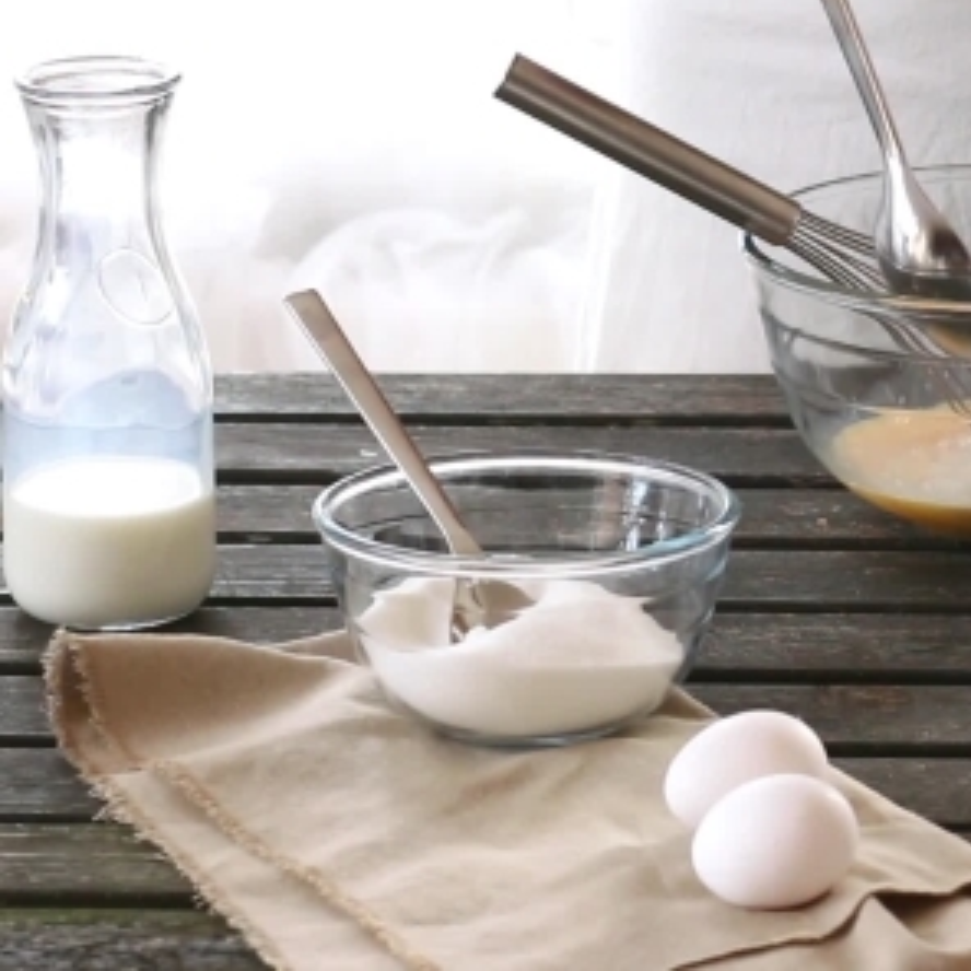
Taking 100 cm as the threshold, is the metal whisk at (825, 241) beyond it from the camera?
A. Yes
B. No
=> A.
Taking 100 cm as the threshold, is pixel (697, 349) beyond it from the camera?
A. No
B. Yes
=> B.
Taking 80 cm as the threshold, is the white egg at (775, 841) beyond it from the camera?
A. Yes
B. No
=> A.
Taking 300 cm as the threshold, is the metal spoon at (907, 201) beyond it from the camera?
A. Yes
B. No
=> B.
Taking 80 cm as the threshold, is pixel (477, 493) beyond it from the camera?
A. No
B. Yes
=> B.
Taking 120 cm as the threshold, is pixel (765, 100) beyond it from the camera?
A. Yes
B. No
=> A.
